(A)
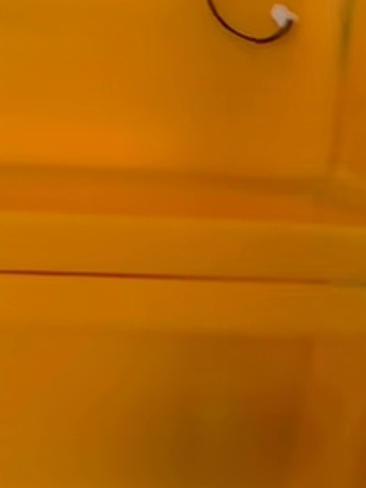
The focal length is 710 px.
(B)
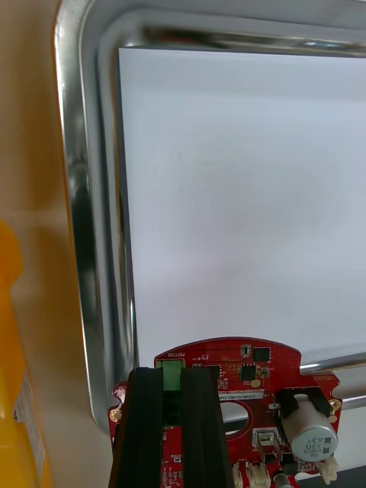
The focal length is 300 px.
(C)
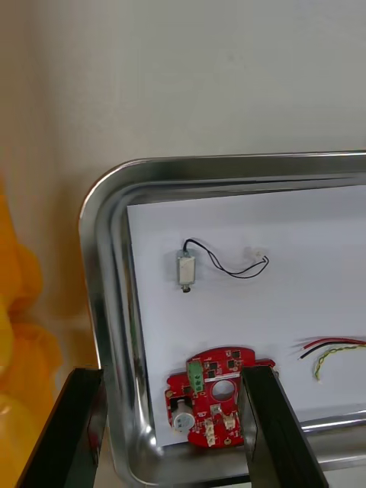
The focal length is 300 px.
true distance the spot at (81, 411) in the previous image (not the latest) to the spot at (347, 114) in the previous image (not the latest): 26.0 centimetres
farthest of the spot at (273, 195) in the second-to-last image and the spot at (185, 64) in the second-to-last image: the spot at (273, 195) in the second-to-last image
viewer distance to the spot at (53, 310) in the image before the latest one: 18.0 centimetres
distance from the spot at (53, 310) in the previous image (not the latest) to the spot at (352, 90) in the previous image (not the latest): 21.7 centimetres
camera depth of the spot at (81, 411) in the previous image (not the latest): 21.0 centimetres
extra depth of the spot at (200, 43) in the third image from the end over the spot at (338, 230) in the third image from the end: 4.8 centimetres
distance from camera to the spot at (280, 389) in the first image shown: 26.8 centimetres
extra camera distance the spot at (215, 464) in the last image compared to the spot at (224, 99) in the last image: 7.1 centimetres
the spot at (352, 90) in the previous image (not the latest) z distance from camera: 16.9 centimetres
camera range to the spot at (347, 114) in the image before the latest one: 17.4 centimetres
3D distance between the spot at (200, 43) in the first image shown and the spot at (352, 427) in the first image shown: 13.5 centimetres
